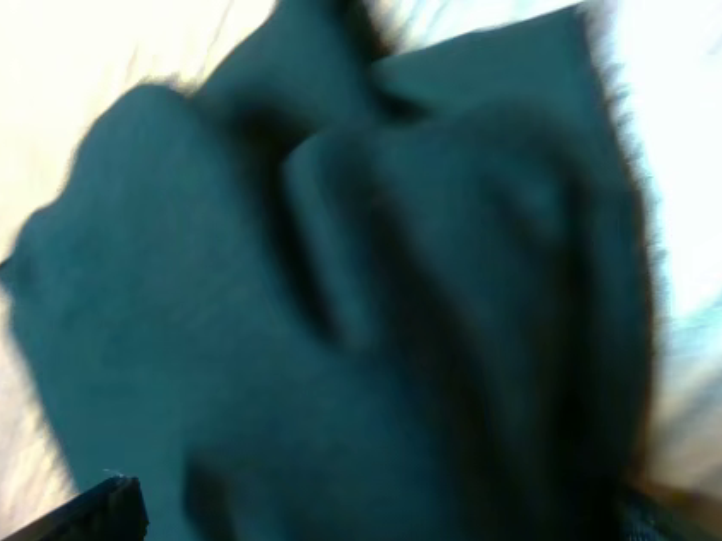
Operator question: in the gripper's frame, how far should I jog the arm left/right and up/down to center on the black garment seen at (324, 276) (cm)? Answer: left 0.6 cm / up 3.9 cm
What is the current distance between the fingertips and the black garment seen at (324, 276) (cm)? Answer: 4.1 cm
